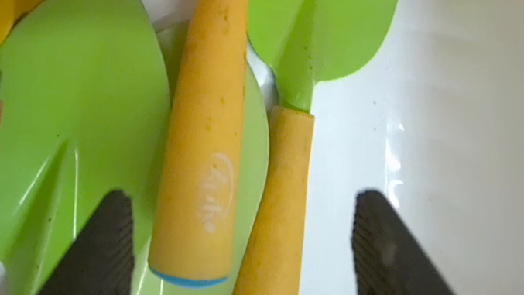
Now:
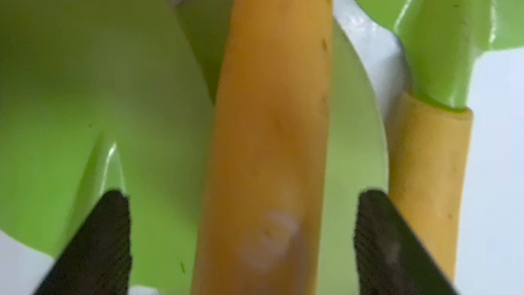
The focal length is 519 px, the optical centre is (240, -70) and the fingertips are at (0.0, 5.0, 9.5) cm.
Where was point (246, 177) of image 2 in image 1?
[201, 131]
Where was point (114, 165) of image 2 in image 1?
[74, 160]
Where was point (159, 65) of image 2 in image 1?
[132, 75]
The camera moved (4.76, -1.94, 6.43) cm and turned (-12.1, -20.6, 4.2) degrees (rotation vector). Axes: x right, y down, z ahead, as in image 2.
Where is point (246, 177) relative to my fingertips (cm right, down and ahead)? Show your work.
In image 1: (201, 131)
Lens distortion: small
Without the rotation = (201, 131) rotated by (12.1, 20.6, -4.2) degrees = (400, 13)
Parallax in y = 13 − 177 = -164 px
Pixels from centre = 13 − (-70) = 83 px
Depth = (focal length × move down − pixels from centre × move ahead) / parallax = (519 × (-1.94) − 83 × 6.43) / (-164) = (-1006.86 − 533.69) / (-164) = -1540.55 / (-164) = 9.4 cm
Right of the camera ≈ 0.1 cm
Down from the camera ≈ 4.2 cm
From the fingertips = (right, down, depth) − fingertips = (0.1, 4.2, 9.4) − (0.0, 5.0, 9.5) = (0.1, -0.8, -0.1) cm
Between the fingers? yes
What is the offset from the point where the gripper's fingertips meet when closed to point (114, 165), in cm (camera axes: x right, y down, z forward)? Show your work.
In image 1: (74, 160)
Lens distortion: small
Without the rotation = (74, 160) rotated by (12.1, 20.6, -4.2) degrees = (282, 35)
Parallax in x = 282 − 114 = 168 px
Pixels from centre = 282 − 240 = 42 px
Depth = (focal length × move right − pixels from centre × move ahead) / parallax = (519 × 4.76 − 42 × 6.43) / 168 = (2470.44 − 270.06) / 168 = 2200.38 / 168 = 13.1 cm
Right of the camera ≈ -3.2 cm
Down from the camera ≈ 5.5 cm
From the fingertips = (right, down, depth) − fingertips = (-3.2, 5.5, 13.1) − (0.0, 5.0, 9.5) = (-3.2, 0.5, 3.6) cm
Between the fingers? no
